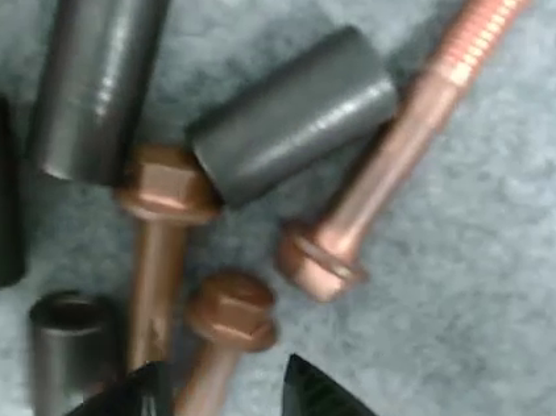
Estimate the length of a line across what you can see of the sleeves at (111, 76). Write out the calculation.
Physical span ≈ 1.7 cm
Edges: (45, 61), (147, 85)
Span in the image = √((147 − 45)² + (85 − 61)²) = 105 px
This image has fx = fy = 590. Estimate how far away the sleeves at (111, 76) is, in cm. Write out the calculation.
Depth = focal length × physical span / span in the image = 590 × 1.7 / 105 = 9.6 cm
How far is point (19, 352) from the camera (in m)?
0.136
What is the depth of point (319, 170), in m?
0.122
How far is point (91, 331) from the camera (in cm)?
11.8
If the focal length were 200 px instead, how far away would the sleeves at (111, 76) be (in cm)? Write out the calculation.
Depth = focal length × physical span / span in the image = 200 × 1.7 / 105 = 3.2 cm
